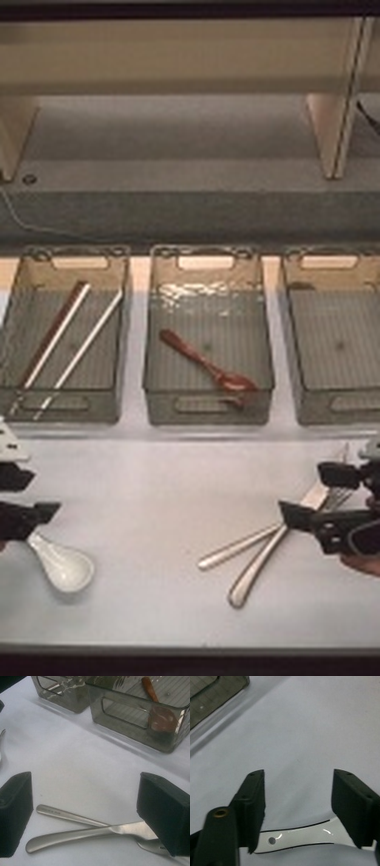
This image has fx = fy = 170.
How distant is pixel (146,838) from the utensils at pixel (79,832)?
Looks like 0.073 metres.

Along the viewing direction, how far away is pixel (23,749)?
Estimated at 0.311 metres.

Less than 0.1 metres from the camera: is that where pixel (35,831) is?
no

